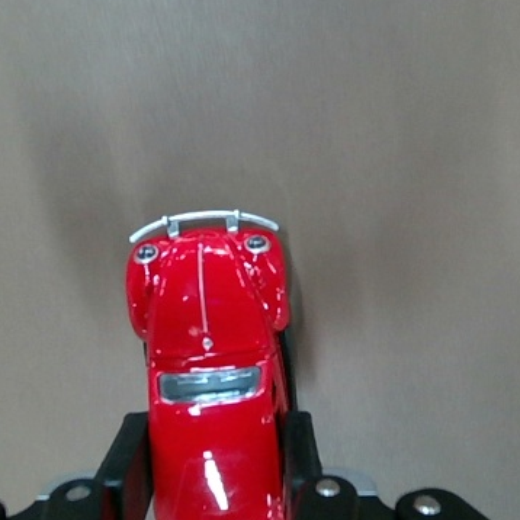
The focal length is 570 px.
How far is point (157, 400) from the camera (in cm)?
14.3
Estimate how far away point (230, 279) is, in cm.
14.5
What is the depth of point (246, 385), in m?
0.143
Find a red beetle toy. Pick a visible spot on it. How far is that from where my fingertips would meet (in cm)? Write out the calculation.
Where the fingertips would meet: pixel (219, 444), depth: about 16.4 cm
Red beetle toy: pixel (206, 282), depth: about 14.5 cm
Forward = object depth - fingertip depth = 14.5 - 16.4 = -1.9 cm
Right of the fingertips: about -0.2 cm
Down from the fingertips: about -4.9 cm
Straight-line distance = sqrt(forward^2 + right^2 + down^2) = sqrt((-1.9)^2 + (-0.2)^2 + (-4.9)^2) = 5.3 cm
